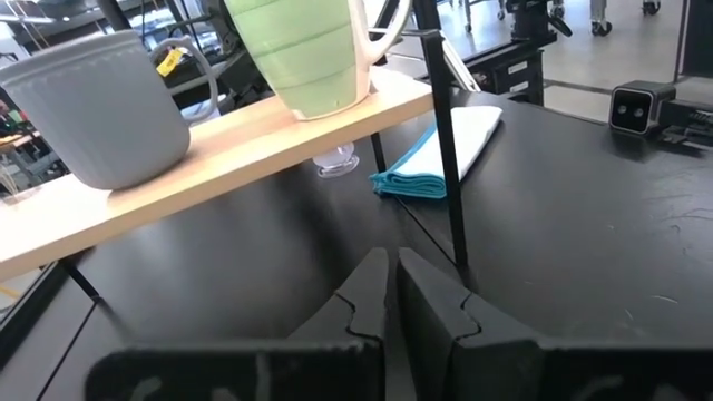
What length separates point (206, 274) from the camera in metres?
0.409

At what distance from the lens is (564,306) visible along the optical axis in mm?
240

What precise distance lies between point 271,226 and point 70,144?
251 millimetres

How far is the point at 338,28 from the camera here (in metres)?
0.221

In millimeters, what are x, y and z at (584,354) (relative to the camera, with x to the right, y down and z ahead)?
(22, 15, 35)

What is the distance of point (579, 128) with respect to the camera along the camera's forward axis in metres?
0.426

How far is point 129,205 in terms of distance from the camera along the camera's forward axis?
0.730 feet

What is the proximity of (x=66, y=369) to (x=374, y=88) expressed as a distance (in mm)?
387

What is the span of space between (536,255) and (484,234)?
51mm

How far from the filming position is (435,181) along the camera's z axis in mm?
388

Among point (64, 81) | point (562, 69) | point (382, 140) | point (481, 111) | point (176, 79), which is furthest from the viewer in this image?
point (562, 69)

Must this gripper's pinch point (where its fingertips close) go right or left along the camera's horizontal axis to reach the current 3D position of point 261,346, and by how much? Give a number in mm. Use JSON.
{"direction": "left", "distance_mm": 20}

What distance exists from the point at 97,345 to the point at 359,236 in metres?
0.285

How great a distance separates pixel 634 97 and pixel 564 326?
27.4 cm

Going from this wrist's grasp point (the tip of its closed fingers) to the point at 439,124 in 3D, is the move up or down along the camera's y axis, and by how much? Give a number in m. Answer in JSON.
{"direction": "up", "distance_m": 0.071}

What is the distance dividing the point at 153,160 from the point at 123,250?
1.197 feet

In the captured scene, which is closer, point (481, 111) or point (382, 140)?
point (481, 111)

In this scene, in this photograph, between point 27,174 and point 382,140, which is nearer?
point 382,140

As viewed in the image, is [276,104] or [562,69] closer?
[276,104]

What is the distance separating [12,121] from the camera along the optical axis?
4.095 meters

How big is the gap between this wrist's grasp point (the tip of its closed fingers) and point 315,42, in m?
0.166

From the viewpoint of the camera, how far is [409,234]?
0.358 metres

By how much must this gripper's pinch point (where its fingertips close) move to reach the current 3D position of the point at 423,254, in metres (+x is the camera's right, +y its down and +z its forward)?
(0.048, 0.027, 0.218)

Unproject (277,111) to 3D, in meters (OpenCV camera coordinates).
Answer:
(-0.072, -0.081, 0.318)

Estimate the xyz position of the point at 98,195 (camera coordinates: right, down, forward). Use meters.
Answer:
(-0.194, -0.006, 0.265)

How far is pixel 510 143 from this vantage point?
0.448 meters

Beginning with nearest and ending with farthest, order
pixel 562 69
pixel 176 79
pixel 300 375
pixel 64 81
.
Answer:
pixel 300 375, pixel 64 81, pixel 176 79, pixel 562 69
